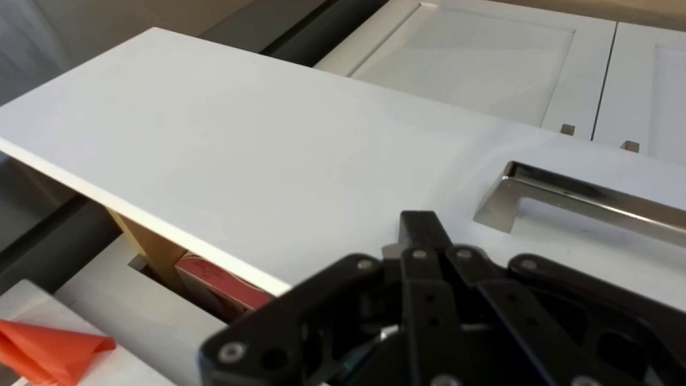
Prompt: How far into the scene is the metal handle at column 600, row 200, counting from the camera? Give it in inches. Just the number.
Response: 6

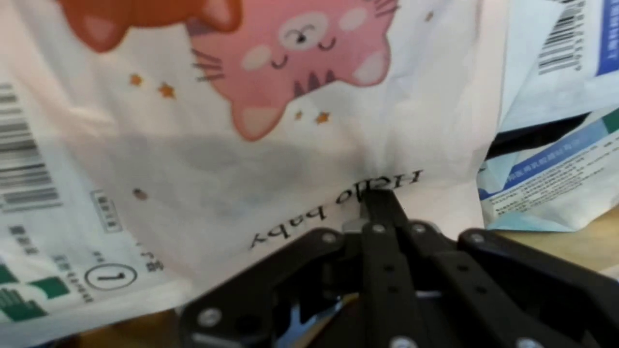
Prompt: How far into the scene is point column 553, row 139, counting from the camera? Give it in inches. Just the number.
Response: 7

